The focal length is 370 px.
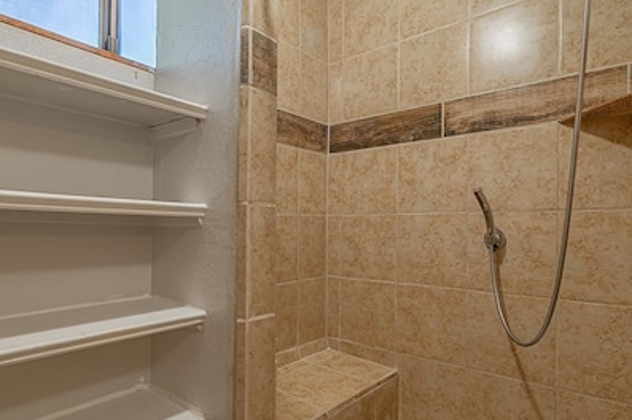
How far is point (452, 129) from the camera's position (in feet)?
4.86

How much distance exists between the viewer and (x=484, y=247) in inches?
53.9

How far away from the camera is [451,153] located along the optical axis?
4.85ft

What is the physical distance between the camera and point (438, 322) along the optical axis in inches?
57.6

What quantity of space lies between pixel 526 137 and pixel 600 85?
252 mm

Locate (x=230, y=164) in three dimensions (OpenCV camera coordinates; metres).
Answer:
(-0.21, -0.11, 0.93)

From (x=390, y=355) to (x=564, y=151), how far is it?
40.6 inches

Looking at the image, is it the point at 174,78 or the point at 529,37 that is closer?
the point at 174,78

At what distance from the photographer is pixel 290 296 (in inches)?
65.3

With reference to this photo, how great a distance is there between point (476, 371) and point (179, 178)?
1.25 meters

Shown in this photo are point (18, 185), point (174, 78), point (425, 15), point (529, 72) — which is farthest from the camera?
point (425, 15)

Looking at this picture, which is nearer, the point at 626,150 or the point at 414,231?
the point at 626,150

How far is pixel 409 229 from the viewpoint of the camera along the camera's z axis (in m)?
1.57

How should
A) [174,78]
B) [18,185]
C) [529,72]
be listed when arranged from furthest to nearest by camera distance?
[529,72], [174,78], [18,185]

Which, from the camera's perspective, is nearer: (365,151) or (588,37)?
(588,37)

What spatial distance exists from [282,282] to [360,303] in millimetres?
384

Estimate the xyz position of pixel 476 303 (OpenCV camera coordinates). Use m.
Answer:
(0.61, 0.36, 1.37)

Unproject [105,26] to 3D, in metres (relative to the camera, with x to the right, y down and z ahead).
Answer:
(-0.65, -0.56, 1.20)

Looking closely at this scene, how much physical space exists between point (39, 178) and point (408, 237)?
127 cm

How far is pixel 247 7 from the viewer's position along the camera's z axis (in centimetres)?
93

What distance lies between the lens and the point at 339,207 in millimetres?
1810

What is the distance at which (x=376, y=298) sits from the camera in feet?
5.43

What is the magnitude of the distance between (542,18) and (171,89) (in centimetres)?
127
